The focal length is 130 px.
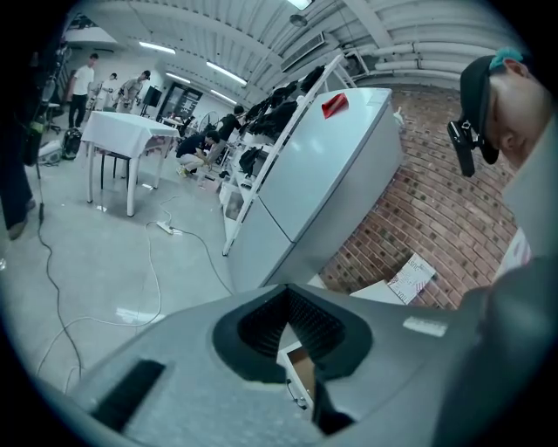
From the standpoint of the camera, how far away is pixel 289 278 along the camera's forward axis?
0.85 metres

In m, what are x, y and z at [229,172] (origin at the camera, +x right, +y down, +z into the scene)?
(-0.819, -0.737, 1.925)

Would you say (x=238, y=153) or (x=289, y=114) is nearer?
(x=289, y=114)

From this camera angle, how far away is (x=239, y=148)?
2.03m

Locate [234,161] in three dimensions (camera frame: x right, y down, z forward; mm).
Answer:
(-772, -960, 1999)

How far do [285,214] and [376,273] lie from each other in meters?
0.75

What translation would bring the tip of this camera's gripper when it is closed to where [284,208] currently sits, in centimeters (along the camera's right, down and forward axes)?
(0.7, -11.2, 58.3)

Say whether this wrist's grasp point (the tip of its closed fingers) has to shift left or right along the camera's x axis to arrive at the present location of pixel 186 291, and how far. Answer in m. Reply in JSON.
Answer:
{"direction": "left", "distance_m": 0.650}

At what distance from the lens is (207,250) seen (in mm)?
1106

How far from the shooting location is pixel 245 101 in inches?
135.18

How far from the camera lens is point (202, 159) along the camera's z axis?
2.02 metres

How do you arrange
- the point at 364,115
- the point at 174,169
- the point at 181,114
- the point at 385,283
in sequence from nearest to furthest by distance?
the point at 364,115, the point at 385,283, the point at 174,169, the point at 181,114

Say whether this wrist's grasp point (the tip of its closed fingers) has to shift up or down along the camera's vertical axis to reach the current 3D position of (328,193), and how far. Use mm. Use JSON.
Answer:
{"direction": "up", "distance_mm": 162}

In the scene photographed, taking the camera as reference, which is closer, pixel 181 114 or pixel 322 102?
pixel 322 102

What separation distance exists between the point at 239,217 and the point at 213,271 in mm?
495

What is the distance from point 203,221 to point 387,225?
69.41 inches

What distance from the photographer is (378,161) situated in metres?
0.57

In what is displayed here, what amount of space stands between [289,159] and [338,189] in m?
0.37

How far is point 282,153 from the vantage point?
2.758ft

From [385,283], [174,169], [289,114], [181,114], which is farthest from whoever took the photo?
[181,114]

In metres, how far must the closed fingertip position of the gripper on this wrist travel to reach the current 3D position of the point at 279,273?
0.69

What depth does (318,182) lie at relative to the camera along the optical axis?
55.7 centimetres

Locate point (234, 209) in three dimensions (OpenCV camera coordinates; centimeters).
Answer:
(-54.8, -11.7, 145.5)

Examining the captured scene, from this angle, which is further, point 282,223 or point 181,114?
point 181,114

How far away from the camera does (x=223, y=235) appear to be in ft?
4.59

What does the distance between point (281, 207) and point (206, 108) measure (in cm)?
535.9

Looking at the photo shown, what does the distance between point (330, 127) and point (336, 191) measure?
335 millimetres
